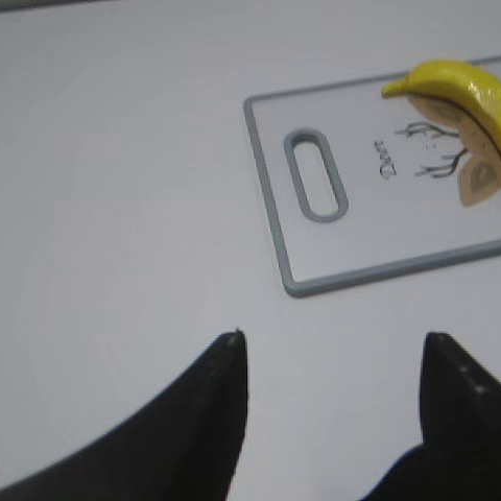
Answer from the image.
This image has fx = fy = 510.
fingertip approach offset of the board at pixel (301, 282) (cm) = 25.5
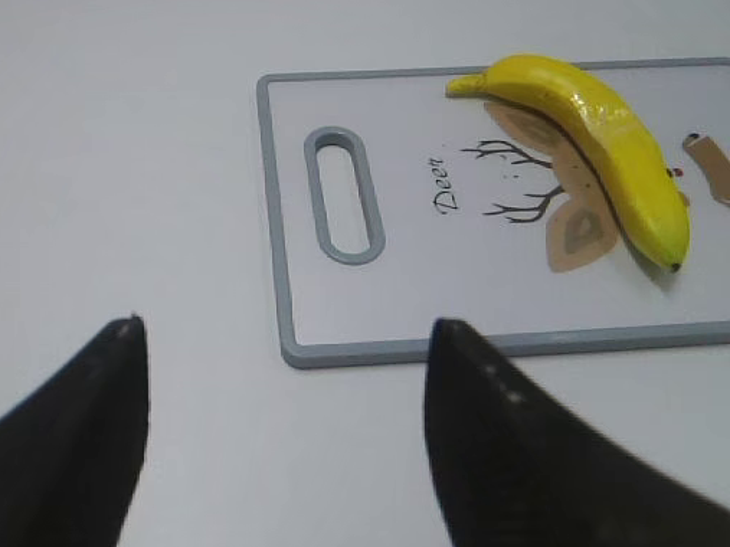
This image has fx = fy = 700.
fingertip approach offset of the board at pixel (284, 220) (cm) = 29.7
